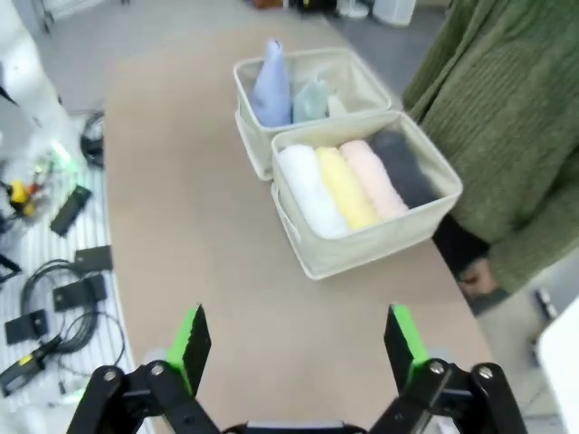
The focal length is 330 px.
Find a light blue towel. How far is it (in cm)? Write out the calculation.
Location: (270, 99)
Edge pixels: (256, 83), (289, 83)
Size in the image = 289 - 256 = 33 px
Physical size ≈ 6.6 cm
Depth = focal length * physical size / size in the image = 330 * 6.6 / 33 = 66.0 cm
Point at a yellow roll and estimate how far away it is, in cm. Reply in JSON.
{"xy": [346, 190], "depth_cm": 54.7}
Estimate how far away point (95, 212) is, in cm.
76.6
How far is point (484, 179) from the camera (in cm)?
54.7
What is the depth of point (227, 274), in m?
0.561
